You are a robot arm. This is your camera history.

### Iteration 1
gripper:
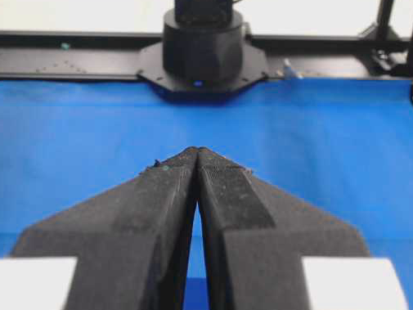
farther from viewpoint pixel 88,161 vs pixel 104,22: pixel 104,22
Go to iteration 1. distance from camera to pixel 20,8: 244.6 cm

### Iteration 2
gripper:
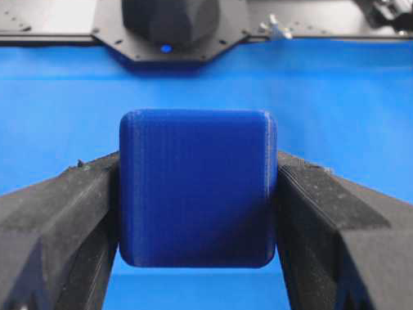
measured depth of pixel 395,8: 73.0 cm
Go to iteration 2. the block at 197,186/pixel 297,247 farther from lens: pixel 297,247
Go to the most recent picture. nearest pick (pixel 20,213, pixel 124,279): pixel 20,213
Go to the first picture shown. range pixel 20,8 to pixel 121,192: 258.6 cm
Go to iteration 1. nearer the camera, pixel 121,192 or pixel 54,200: pixel 121,192
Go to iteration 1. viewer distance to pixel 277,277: 8.0 cm
